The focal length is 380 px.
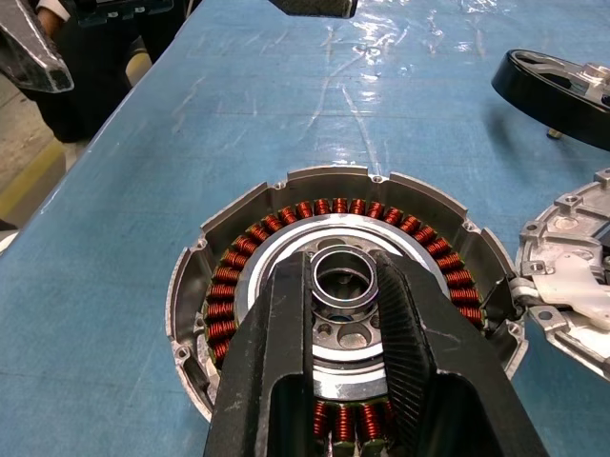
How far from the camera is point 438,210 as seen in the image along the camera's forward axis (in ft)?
0.405

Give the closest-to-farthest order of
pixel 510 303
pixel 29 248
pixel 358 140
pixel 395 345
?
1. pixel 395 345
2. pixel 510 303
3. pixel 29 248
4. pixel 358 140

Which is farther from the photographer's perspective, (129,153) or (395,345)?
(129,153)

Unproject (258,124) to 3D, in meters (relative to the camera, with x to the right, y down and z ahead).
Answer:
(-0.024, -0.059, 0.216)

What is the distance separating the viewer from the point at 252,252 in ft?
0.391

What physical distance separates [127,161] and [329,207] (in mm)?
124

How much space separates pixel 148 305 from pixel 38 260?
0.191 ft

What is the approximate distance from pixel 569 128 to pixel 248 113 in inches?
6.39

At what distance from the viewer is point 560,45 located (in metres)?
0.265

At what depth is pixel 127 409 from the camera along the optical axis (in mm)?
115

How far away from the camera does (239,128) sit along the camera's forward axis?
21.4 centimetres

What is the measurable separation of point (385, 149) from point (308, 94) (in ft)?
0.230

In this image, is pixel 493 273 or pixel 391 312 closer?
pixel 391 312

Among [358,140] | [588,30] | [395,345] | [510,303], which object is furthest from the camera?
[588,30]

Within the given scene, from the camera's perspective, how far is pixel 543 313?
0.093 metres

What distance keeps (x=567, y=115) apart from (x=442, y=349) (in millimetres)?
154

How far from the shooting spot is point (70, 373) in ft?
0.403

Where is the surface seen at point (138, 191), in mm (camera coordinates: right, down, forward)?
(-78, -17, 182)

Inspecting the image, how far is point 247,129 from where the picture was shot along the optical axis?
0.698 ft

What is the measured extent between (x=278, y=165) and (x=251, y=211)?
0.226ft

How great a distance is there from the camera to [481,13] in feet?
1.007

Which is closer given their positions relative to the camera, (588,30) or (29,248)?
(29,248)

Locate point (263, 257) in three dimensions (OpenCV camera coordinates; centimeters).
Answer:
(-1.1, 0.9, 11.7)
